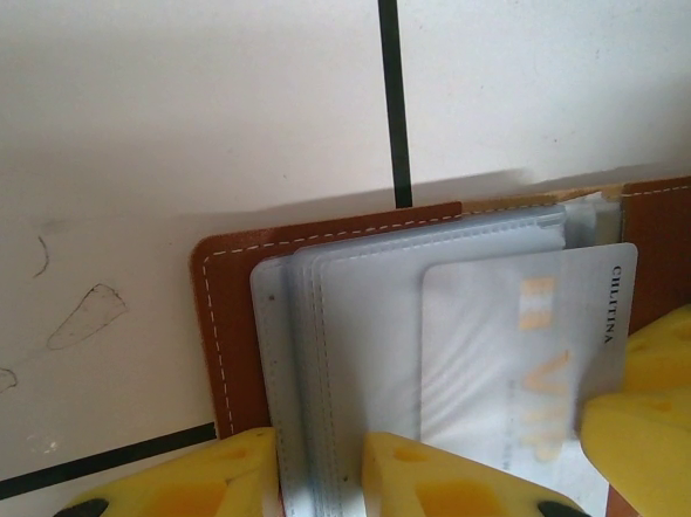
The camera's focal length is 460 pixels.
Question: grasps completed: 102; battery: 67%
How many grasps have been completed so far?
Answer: 102 grasps

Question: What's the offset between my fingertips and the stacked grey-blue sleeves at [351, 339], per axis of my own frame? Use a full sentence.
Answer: The three-part move needed to put the fingertips on the stacked grey-blue sleeves at [351, 339] is 0.6 centimetres to the right, 2.4 centimetres up and 0.4 centimetres forward.

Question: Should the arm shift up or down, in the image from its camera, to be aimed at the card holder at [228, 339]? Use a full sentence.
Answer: Pointing the TCP at the card holder at [228, 339] means moving it in the image up.

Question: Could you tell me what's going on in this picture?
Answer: A brown card holder with pale stitching lies open on a white surface crossed by dark lines, showing a stack of clear plastic sleeves. A pale card marked VIP rests over the sleeves on the right. Yellow gripper fingers reach in along the bottom and right edges.

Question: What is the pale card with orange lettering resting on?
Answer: The clear plastic sleeves

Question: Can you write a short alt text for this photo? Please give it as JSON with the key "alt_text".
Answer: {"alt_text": "An open brown card holder with clear plastic sleeves and a pale card on a white surface, with yellow gripper fingers nearby."}

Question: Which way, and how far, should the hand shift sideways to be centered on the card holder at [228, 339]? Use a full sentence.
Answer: In the left-right direction, the card holder at [228, 339] is displaced from the claw by 1.7 centimetres to the left.

